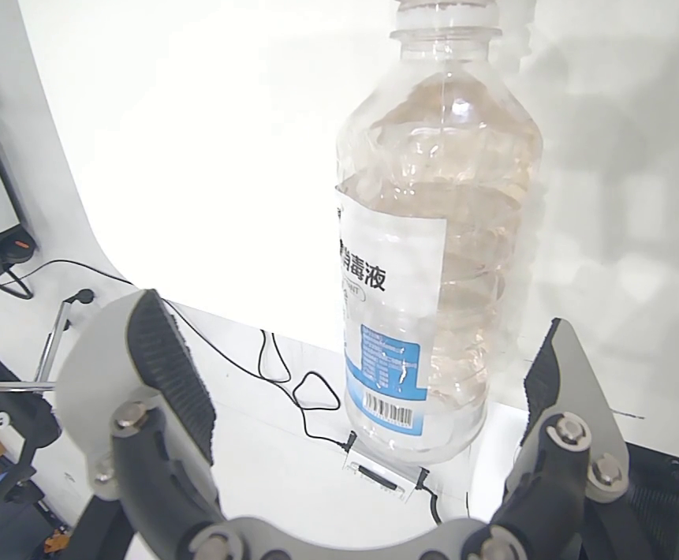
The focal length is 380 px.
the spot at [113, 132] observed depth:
9in
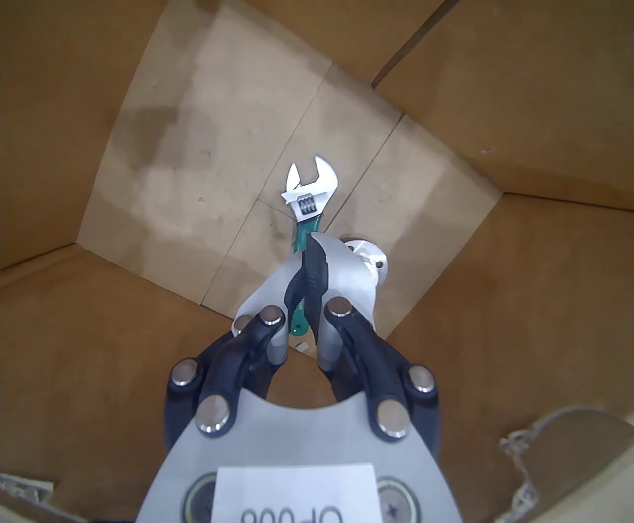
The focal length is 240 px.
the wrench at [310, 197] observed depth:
7in
